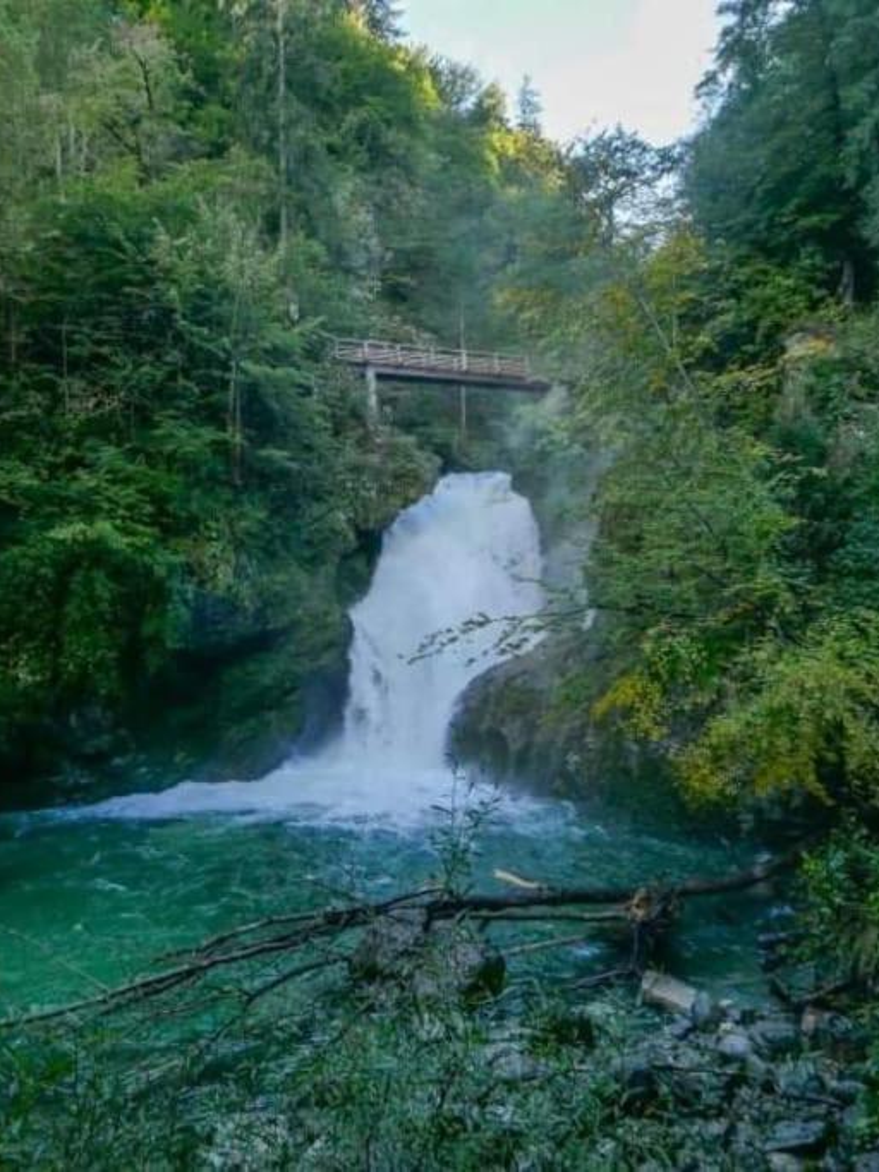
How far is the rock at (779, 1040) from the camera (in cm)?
471.9
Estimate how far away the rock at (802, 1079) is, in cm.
376.2
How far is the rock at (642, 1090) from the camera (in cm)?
368.3
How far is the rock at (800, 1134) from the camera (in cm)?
329.9
